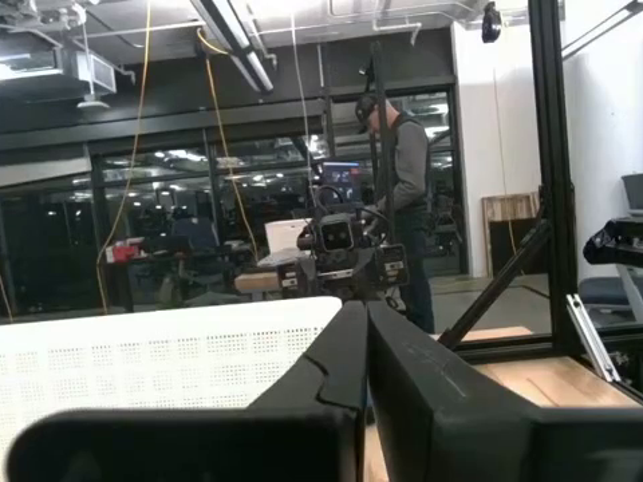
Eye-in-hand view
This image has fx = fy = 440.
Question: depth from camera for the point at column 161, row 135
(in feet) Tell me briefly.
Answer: The distance from the camera to the point at column 161, row 135 is 16.2 ft.

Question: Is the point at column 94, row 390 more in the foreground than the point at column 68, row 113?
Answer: yes

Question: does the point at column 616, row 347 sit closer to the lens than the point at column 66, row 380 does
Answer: no

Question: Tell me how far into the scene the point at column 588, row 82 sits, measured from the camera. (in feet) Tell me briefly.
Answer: The z-distance from the camera to the point at column 588, row 82 is 14.6 ft.

